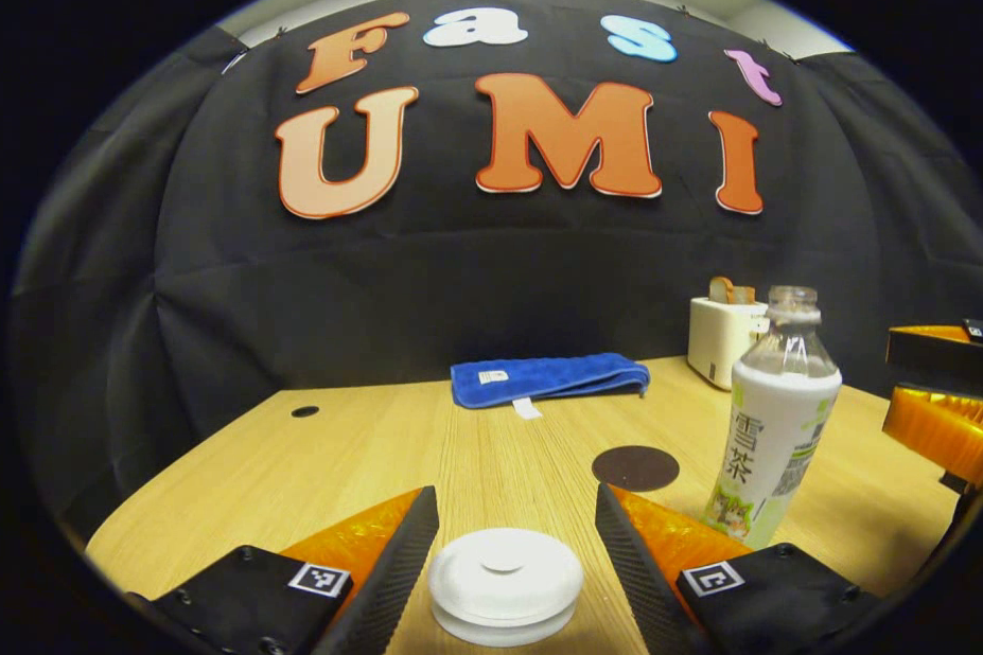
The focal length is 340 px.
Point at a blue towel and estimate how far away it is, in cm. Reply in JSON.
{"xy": [491, 383], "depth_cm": 60.3}
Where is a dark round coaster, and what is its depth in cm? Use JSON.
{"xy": [632, 467], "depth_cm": 32.9}
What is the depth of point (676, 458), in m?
0.333
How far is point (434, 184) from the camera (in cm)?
53.7
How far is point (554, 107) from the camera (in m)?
0.476
